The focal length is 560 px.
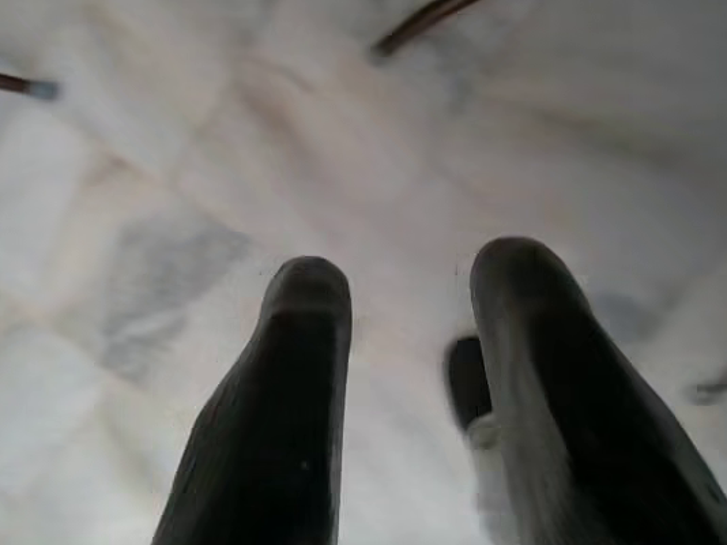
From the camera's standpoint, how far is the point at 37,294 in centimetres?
76.3

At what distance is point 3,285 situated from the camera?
2.557 ft

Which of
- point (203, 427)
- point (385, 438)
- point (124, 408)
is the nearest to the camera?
point (203, 427)

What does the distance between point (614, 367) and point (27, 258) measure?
860 mm

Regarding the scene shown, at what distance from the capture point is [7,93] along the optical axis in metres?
0.799

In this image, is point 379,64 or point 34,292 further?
point 34,292

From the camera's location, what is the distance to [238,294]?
2.214ft

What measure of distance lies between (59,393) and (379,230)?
48.2 centimetres

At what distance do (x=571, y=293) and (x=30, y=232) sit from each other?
2.792 feet

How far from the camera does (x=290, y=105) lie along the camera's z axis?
683 mm

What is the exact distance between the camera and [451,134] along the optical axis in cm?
63.2

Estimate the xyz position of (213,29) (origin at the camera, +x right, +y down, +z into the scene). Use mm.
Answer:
(-204, -331, 744)

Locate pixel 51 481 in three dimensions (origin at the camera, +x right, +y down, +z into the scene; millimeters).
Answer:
(-416, 278, 754)

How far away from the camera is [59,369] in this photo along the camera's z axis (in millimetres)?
748

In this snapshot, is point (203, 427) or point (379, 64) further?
point (379, 64)

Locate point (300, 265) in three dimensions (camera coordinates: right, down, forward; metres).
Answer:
(-0.012, -0.001, 0.103)

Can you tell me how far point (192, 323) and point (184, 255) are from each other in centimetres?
8.5

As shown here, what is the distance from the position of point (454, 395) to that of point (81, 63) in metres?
0.684

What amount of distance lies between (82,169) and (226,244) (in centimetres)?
25.8

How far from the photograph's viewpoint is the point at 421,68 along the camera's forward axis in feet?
2.105

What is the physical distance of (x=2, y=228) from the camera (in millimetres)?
786

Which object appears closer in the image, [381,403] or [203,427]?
[203,427]

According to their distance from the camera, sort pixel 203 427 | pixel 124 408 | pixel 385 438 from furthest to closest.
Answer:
pixel 124 408 → pixel 385 438 → pixel 203 427
